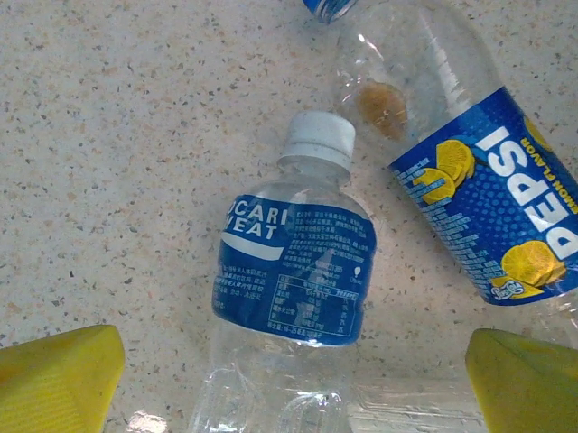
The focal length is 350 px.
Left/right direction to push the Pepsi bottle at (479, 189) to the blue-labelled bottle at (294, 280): left.
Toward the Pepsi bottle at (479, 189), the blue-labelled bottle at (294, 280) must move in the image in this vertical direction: up.
